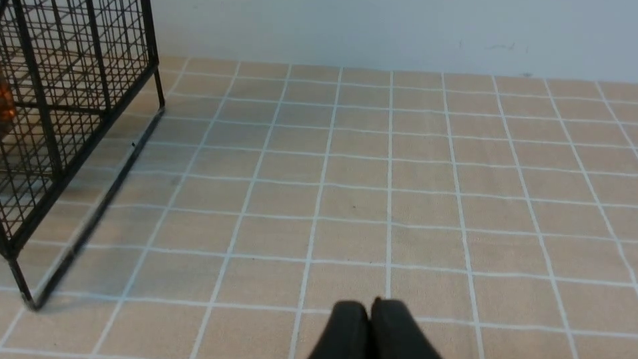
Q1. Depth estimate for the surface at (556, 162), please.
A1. 45.5 centimeters

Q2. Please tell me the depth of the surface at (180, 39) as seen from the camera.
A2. 59.3 centimeters

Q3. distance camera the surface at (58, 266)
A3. 37.0 centimeters

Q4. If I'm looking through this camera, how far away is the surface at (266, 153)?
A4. 46.7 centimeters

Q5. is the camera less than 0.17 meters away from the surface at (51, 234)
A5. nope

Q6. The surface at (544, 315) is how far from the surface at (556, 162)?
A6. 16.3 centimeters

